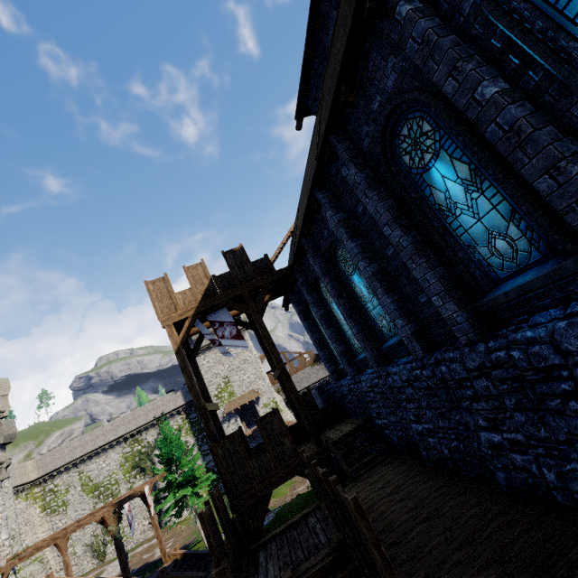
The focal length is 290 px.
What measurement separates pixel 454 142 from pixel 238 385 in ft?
146

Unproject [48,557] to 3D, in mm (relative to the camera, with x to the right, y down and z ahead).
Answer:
(-30970, 34573, 37188)

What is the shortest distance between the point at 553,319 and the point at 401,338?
444 cm

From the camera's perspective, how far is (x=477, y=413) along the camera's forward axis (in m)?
6.12

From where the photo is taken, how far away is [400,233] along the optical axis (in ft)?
21.3

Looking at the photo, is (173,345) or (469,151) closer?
(469,151)

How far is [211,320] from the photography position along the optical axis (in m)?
14.5

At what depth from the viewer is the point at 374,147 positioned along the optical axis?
22.1 ft

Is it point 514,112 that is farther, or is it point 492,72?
point 492,72

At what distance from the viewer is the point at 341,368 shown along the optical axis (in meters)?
14.9

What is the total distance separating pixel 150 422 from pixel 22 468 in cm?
1616

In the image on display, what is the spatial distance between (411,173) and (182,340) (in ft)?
36.8

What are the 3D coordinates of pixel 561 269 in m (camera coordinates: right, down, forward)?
(3.89, -0.28, 4.12)

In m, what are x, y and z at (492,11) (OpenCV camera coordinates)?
(2.61, -3.56, 3.71)

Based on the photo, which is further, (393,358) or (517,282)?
(393,358)

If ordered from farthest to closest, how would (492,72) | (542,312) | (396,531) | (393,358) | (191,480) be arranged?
(191,480)
(393,358)
(396,531)
(542,312)
(492,72)

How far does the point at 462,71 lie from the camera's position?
158 inches

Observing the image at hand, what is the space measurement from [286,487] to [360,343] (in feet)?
92.3

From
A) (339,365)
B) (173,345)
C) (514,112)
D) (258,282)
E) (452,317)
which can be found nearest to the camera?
(514,112)

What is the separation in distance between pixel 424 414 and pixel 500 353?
379 cm

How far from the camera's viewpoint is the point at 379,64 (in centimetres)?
569

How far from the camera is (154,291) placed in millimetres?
13852

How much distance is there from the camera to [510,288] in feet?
16.2
